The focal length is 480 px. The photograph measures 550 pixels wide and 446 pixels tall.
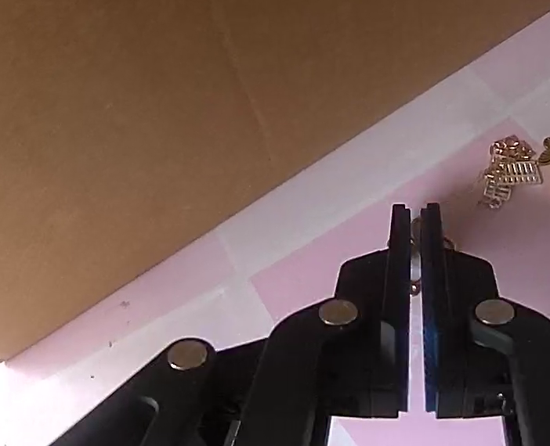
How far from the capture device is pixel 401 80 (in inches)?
5.16

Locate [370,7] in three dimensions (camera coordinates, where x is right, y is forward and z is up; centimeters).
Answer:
(2.0, 9.8, 4.8)

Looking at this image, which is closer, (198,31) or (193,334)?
(198,31)

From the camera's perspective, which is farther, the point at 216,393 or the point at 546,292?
the point at 546,292

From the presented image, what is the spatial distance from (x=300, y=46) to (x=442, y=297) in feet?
0.196

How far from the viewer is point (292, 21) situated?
0.092 m

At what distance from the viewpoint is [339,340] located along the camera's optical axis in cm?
8.0

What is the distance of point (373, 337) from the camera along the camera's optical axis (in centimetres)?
8.1

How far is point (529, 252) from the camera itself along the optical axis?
116 millimetres

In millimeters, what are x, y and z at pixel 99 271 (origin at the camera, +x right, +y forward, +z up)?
(-50, 131, -16)

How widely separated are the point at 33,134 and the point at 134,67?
0.078 feet

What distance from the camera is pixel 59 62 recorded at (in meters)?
0.073

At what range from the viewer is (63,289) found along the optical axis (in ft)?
0.419

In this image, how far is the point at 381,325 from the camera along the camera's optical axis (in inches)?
3.24

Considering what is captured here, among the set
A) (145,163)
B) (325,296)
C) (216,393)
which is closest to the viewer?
(216,393)

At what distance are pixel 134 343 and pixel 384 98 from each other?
10.4cm

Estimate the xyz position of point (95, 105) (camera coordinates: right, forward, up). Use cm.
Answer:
(-3.5, 8.5, 2.0)

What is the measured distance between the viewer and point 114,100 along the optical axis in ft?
0.282

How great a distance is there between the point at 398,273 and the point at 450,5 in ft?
0.243

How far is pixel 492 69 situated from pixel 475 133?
27 millimetres

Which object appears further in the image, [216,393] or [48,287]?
[48,287]

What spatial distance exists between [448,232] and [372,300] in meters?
0.048

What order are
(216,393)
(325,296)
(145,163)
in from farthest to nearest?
(325,296), (145,163), (216,393)
